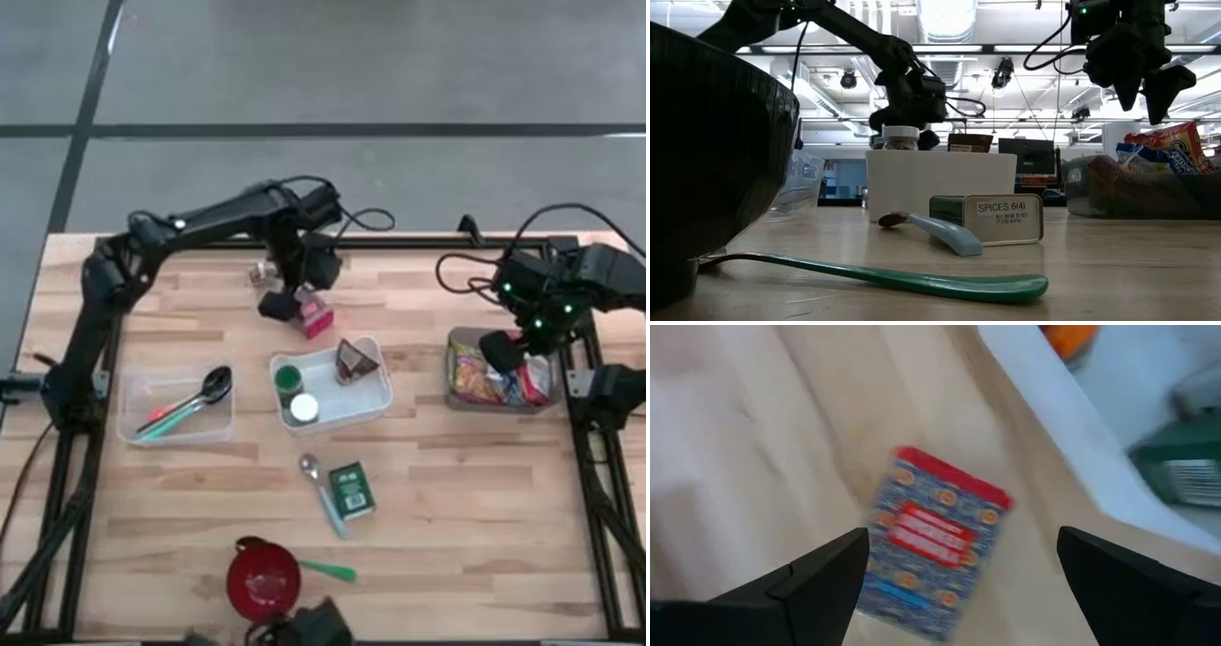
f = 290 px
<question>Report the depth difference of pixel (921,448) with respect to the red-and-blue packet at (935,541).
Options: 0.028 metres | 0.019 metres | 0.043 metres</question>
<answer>0.043 metres</answer>
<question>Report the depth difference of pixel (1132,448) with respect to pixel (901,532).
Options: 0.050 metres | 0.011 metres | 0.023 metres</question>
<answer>0.050 metres</answer>
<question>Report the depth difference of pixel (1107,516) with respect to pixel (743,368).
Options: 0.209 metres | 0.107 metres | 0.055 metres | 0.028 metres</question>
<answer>0.028 metres</answer>
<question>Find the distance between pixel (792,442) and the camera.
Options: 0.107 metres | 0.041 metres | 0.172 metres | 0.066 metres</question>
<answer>0.172 metres</answer>
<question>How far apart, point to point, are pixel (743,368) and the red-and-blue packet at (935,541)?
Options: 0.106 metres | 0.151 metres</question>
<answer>0.151 metres</answer>
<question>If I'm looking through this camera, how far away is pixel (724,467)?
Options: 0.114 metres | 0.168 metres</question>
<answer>0.168 metres</answer>
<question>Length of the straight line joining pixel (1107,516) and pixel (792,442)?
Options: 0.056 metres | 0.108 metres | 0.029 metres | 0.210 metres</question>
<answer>0.210 metres</answer>
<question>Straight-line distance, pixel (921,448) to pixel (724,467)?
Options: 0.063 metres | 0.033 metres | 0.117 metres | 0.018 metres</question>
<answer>0.117 metres</answer>
